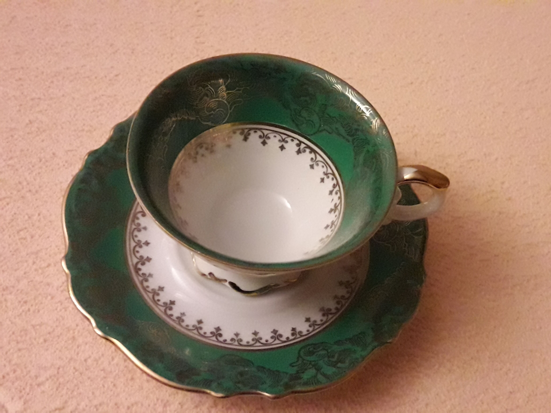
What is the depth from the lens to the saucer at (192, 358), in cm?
19.1
